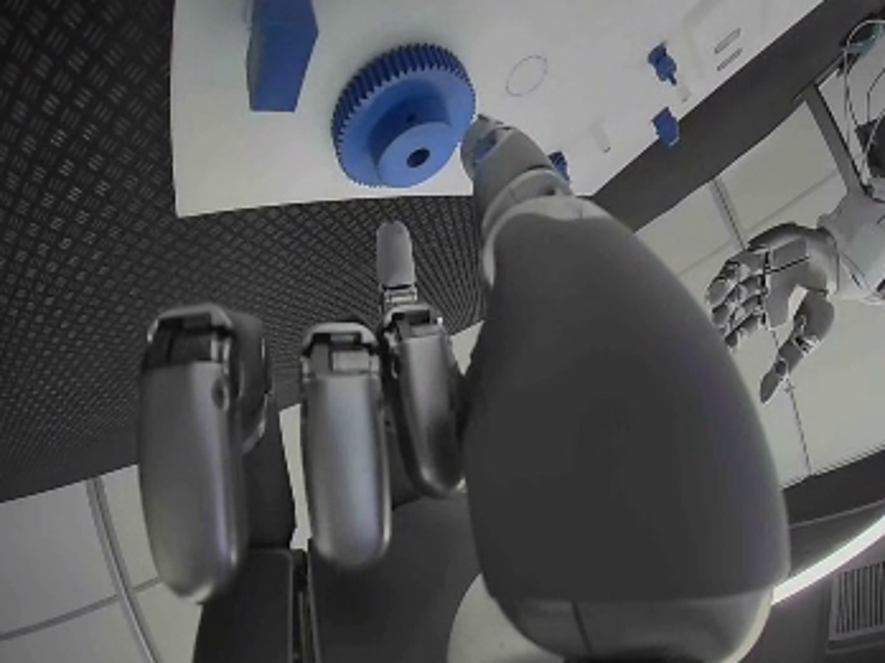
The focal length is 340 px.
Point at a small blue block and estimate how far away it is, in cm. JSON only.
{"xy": [278, 31], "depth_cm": 5.9}
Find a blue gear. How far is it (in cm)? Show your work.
Position in the image: (405, 113)
Endpoints: (364, 185), (439, 46)
Span in the image = √((439 − 364)² + (185 − 46)²) = 158 px
Real span ≈ 5.6 cm
Depth = focal length × real span / span in the image = 340 × 5.6 / 158 = 12.1 cm
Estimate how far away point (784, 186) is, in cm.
104.9
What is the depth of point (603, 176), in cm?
36.9
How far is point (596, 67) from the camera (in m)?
0.177
